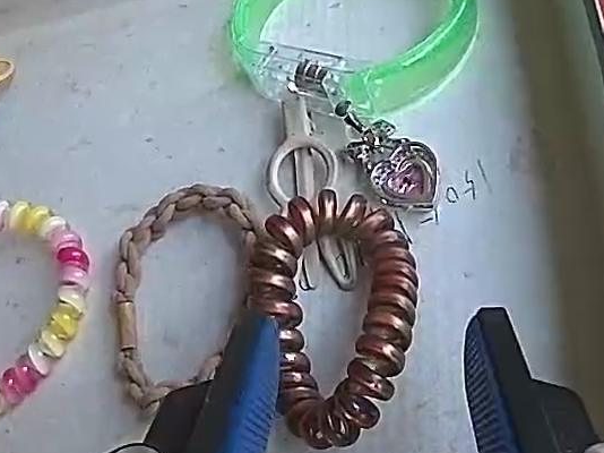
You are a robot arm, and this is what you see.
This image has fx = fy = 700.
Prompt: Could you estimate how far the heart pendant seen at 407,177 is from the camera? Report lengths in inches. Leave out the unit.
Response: 6.9

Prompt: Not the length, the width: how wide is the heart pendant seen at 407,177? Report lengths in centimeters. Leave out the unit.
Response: 1.8

